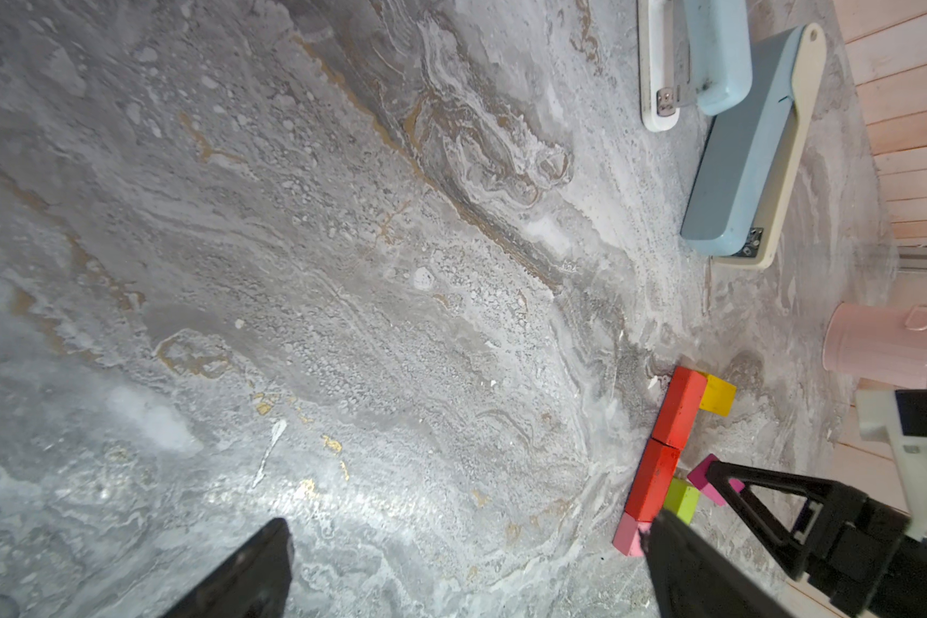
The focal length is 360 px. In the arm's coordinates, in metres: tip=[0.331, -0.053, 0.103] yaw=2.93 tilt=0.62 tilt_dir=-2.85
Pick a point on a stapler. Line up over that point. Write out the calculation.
Stapler: at (693, 36)
Going straight down, the gripper lands at: (370, 408)
Error right in the image: about 0.165 m
Error up in the image: about 0.169 m
Image right, in the arm's axes = (cos(yaw), sin(yaw)) = (cos(2.93), sin(2.93)) = (-0.978, 0.210)
Image up, in the arm's axes = (-sin(yaw), cos(yaw)) = (-0.210, -0.978)
Move = error right * image right + error up * image up = 0.165 * (-0.978, 0.210) + 0.169 * (-0.210, -0.978) = (-0.197, -0.131) m
Goal = tip + move = (0.331, -0.053) + (-0.197, -0.131) = (0.134, -0.184) m
Distance to move = sqrt((-0.197)^2 + (-0.131)^2) = 0.237 m
Already lined up (within 0.02 m)? 0.237 >= 0.02, so no
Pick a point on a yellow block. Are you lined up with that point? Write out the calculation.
Yellow block: at (682, 494)
Going straight down, the gripper lands at: (370, 408)
Error right in the image: about 0.263 m
Error up in the image: about -0.129 m
Image right, in the arm's axes = (cos(yaw), sin(yaw)) = (cos(2.93), sin(2.93)) = (-0.978, 0.210)
Image up, in the arm's axes = (-sin(yaw), cos(yaw)) = (-0.210, -0.978)
Move = error right * image right + error up * image up = 0.263 * (-0.978, 0.210) + (-0.129) * (-0.210, -0.978) = (-0.230, 0.181) m
Goal = tip + move = (0.331, -0.053) + (-0.230, 0.181) = (0.101, 0.128) m
Distance to move = sqrt((-0.230)^2 + 0.181^2) = 0.293 m
Lined up (within 0.02 m)? 0.293 >= 0.02, so no
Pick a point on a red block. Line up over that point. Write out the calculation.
Red block: at (679, 411)
Going straight down, the gripper lands at: (370, 408)
Error right in the image: about 0.236 m
Error up in the image: about -0.050 m
Image right, in the arm's axes = (cos(yaw), sin(yaw)) = (cos(2.93), sin(2.93)) = (-0.978, 0.210)
Image up, in the arm's axes = (-sin(yaw), cos(yaw)) = (-0.210, -0.978)
Move = error right * image right + error up * image up = 0.236 * (-0.978, 0.210) + (-0.050) * (-0.210, -0.978) = (-0.220, 0.098) m
Goal = tip + move = (0.331, -0.053) + (-0.220, 0.098) = (0.111, 0.045) m
Distance to move = sqrt((-0.220)^2 + 0.098^2) = 0.241 m
Already lined up (within 0.02 m)? 0.241 >= 0.02, so no
